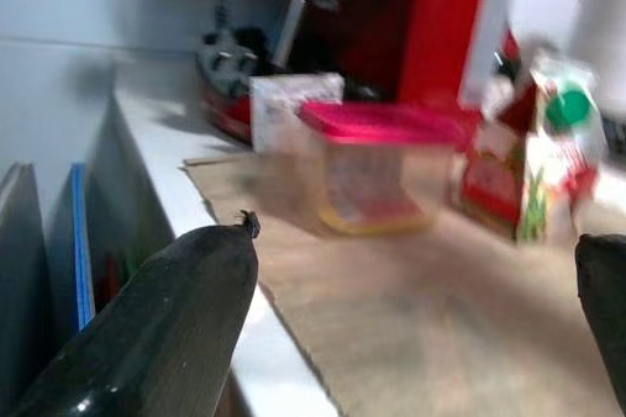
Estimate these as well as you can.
Taking depth into account, what's the distance between the green cap at x=568, y=107 and the pink lid at x=352, y=122?
Answer: 13.9 cm
Find the true width of the green cap.
Answer: 2.1 cm
What depth would a depth sensor at the camera report for the pink lid?
Answer: 26.3 cm
